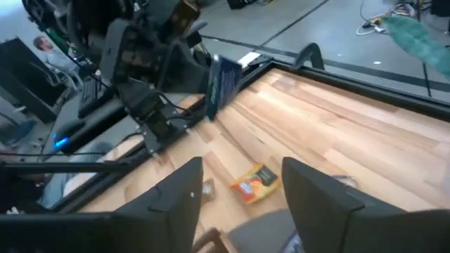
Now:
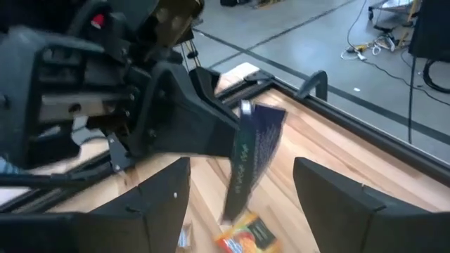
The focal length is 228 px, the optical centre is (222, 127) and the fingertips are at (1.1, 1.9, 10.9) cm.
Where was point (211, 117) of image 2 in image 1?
[202, 71]
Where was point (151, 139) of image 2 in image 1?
[168, 85]
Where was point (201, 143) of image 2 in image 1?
[196, 87]
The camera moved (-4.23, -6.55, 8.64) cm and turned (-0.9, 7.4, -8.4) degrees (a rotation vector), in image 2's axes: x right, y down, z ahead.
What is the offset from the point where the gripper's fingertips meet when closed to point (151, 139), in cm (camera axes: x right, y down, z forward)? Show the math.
Same point in image 1: (168, 85)
Lens distortion: small
With the camera's turn undone = (168, 85) rotated by (0.9, -7.4, 8.4) degrees = (143, 70)
Parallax in y = 70 - 139 = -69 px
Pixels from centre = 70 - 127 = -57 px
Depth = (focal length · move down - pixels from centre · move ahead) / parallax = (228 · (-6.55) - (-57) · 8.64) / (-69) = (-1493.4 - (-492.48)) / (-69) = -1000.92 / (-69) = 14.5 cm
Right of the camera = (x - centre x) · depth / focal length = (151 - 222) · 14.5 / 228 = -4.5 cm
Down from the camera = (y - centre y) · depth / focal length = (139 - 127) · 14.5 / 228 = 0.8 cm
Offset = (right, down, depth) - fingertips = (-4.5, 0.8, 14.5) - (1.1, 1.9, 10.9) = (-5.6, -1.1, 3.6) cm
Between the fingers? no
